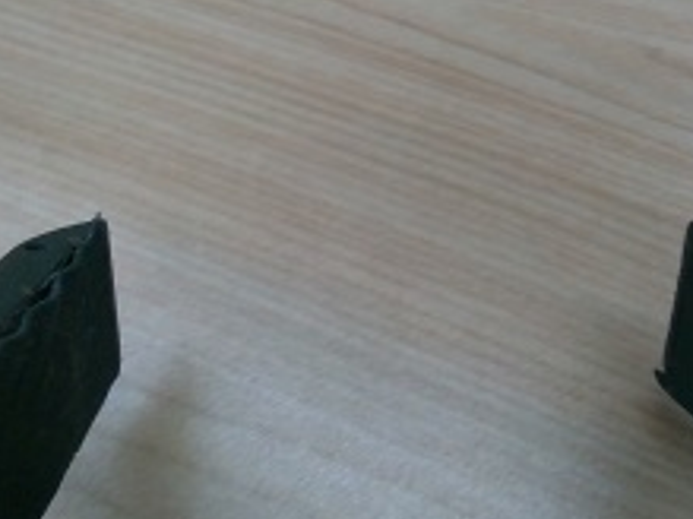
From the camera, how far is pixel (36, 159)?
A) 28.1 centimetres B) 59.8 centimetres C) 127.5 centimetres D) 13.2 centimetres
D

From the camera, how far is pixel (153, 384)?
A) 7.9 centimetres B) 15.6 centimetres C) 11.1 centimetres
C

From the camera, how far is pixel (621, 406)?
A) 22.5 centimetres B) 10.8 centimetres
B

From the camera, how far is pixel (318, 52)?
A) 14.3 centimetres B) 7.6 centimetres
A

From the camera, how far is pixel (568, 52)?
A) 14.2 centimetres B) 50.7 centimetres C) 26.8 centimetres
A

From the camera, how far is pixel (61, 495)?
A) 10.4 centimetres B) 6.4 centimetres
A

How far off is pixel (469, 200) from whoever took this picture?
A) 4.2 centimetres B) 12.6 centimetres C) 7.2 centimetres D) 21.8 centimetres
B

